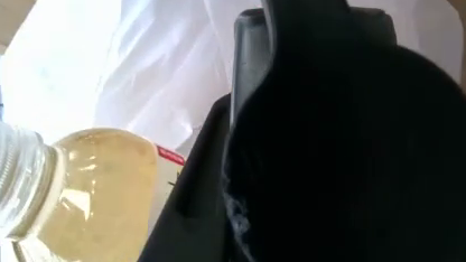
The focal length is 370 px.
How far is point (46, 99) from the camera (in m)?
0.20
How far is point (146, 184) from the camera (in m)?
0.14
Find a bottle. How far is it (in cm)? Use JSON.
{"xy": [66, 198], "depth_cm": 12.4}
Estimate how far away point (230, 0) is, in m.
0.23
